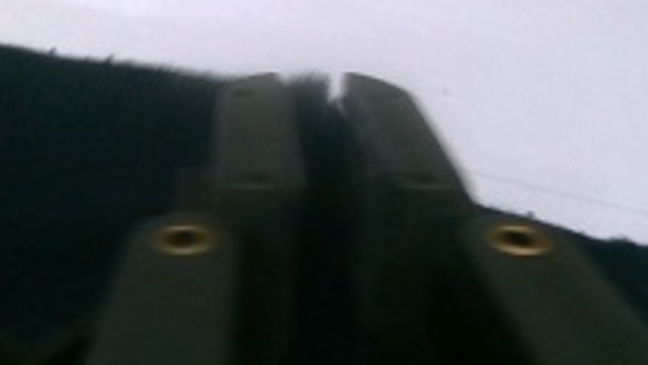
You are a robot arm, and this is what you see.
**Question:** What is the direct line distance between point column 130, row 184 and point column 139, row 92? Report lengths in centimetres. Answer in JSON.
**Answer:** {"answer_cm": 2.6}

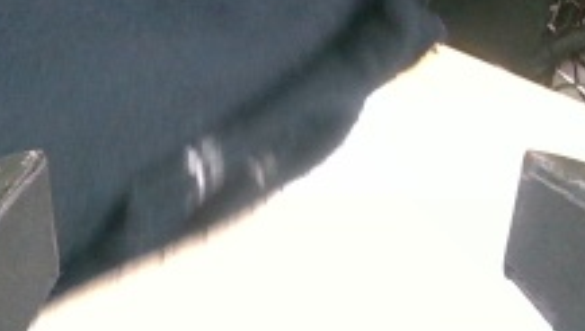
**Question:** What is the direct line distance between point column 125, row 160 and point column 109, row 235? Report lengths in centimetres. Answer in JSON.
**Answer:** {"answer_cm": 3.7}

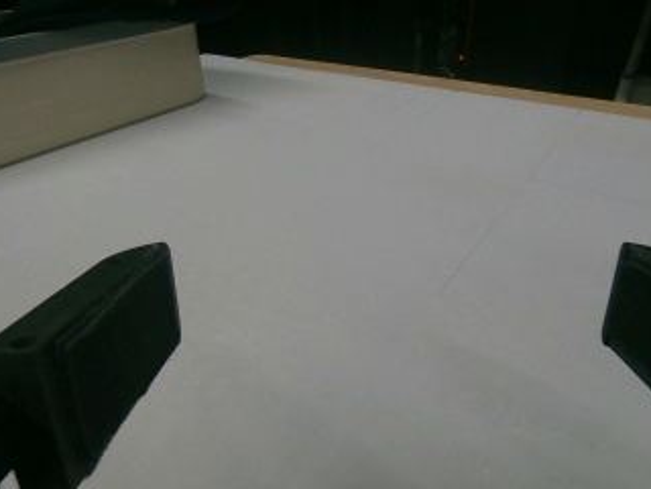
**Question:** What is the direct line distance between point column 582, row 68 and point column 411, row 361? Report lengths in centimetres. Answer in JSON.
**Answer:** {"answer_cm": 160.8}

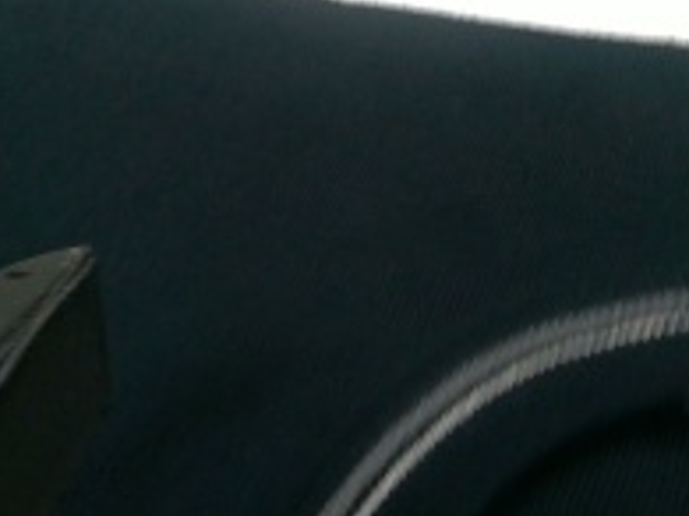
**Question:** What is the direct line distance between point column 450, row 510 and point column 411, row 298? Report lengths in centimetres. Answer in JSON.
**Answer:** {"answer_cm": 5.8}

